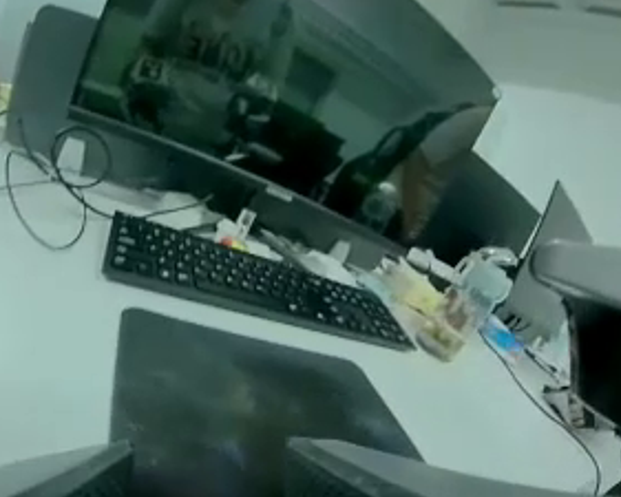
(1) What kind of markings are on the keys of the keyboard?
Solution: Small white characters
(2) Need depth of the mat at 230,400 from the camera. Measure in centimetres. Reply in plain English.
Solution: Looking through the camera, the mat at 230,400 is about 20.7 cm away.
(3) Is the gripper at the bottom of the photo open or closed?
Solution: Open
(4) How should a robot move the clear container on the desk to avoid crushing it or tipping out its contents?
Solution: Grip it gently and keep it upright
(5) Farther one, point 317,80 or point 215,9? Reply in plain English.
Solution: Measured from the camera, the farther of point 317,80 and point 215,9 is point 317,80.
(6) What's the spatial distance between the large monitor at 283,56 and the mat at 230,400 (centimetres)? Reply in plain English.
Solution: The segment joining the large monitor at 283,56 and the mat at 230,400 has a length of 40.2 cm.
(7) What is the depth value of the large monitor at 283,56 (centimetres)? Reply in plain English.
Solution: The large monitor at 283,56 appears at a camera distance of 40.6 cm.
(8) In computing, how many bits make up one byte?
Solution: Eight
